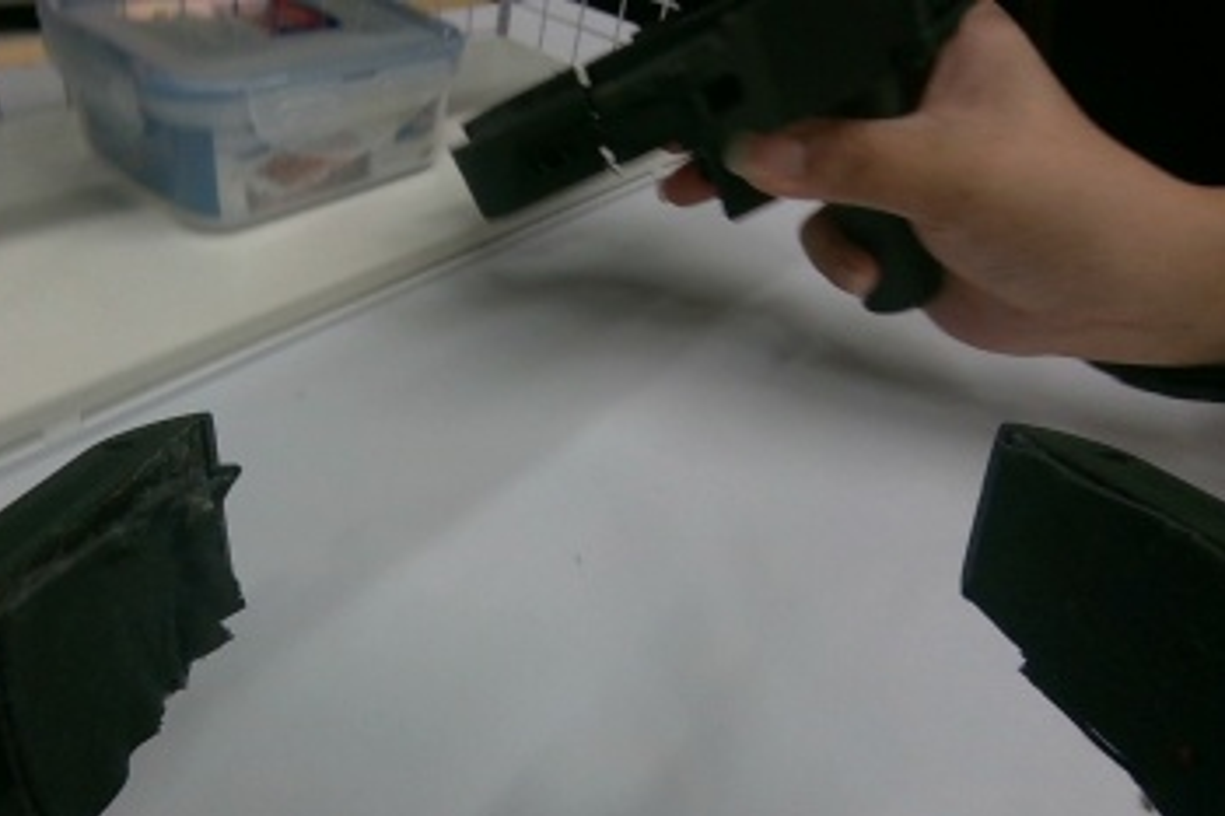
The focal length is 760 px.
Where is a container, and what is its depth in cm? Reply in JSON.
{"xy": [246, 89], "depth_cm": 22.2}
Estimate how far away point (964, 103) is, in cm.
19.3
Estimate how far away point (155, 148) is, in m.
0.237
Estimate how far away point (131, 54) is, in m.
0.224
